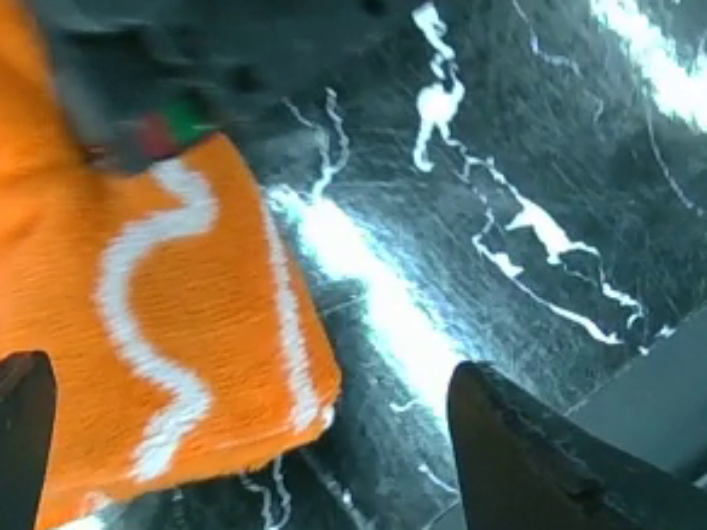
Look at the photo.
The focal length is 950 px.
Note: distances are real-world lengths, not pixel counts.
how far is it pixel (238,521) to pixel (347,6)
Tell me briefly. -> Roughly 14.9 cm in a straight line.
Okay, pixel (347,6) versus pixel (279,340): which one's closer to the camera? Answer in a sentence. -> Pixel (347,6) is nearer the lens.
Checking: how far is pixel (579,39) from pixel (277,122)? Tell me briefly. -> Estimated: 7.6 cm.
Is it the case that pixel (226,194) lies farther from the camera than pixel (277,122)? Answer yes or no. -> no
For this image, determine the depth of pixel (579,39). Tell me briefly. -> Maybe 23.4 cm.
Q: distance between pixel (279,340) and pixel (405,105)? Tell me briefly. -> Around 7.5 cm, point to point.
